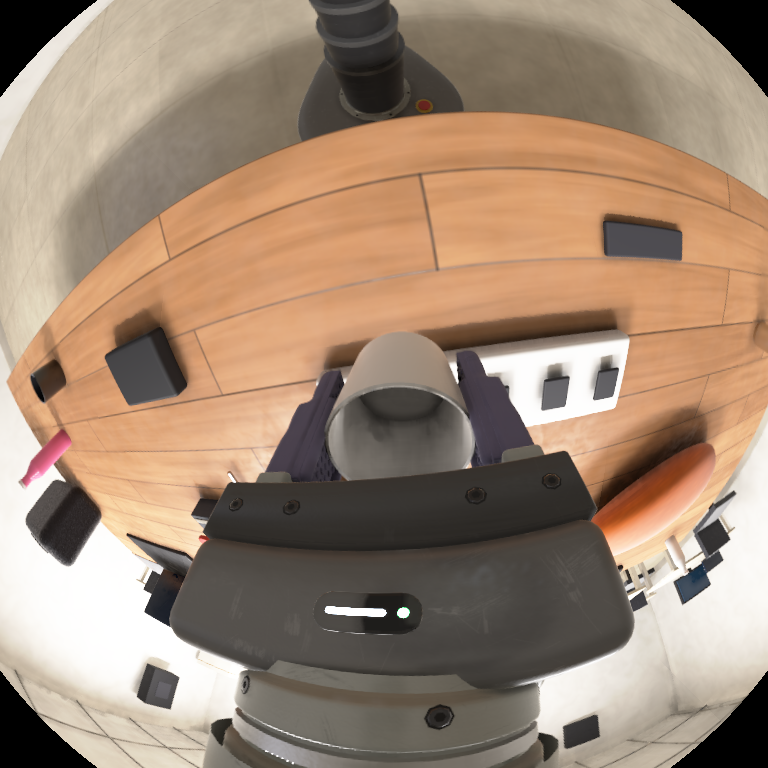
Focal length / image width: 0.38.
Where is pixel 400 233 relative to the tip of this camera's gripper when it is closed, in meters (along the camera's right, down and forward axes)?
(0.010, -0.175, 0.152)

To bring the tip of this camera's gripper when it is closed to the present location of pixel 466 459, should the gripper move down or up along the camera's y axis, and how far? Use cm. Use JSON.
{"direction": "down", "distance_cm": 3.1}

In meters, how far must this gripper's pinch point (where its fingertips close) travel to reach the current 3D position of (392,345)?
0.03

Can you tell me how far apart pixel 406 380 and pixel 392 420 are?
74 millimetres

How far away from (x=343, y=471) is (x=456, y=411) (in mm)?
59

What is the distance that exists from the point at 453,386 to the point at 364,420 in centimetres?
6.2

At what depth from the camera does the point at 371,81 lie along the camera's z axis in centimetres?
36.2

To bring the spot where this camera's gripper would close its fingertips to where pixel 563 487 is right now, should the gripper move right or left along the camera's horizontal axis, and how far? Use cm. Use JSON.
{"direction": "right", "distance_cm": 3.0}

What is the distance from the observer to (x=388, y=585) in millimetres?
43

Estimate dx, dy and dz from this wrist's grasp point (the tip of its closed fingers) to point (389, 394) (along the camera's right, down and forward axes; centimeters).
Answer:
(-0.6, 0.6, 0.5)

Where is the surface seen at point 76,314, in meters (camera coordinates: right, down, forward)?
(-0.684, -0.155, 0.365)

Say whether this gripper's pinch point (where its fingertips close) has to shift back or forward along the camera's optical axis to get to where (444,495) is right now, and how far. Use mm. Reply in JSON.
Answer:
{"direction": "back", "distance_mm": 94}

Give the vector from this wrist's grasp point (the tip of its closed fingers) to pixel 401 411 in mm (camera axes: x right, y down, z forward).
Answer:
(1, 16, 10)

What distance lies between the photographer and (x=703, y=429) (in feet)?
1.38

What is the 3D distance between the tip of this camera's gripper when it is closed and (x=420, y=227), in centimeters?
23.5

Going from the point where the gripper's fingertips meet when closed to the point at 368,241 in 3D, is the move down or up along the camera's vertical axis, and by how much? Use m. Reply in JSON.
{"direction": "up", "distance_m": 0.168}

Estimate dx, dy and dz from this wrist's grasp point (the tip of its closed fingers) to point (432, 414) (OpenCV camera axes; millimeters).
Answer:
(18, 17, 7)

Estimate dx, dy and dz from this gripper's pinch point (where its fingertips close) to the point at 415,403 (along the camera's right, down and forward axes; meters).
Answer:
(0.008, 0.011, 0.006)

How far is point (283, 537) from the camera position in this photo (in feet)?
0.18

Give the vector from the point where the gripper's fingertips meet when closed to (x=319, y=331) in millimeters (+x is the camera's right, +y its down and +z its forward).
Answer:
(-95, -70, 220)
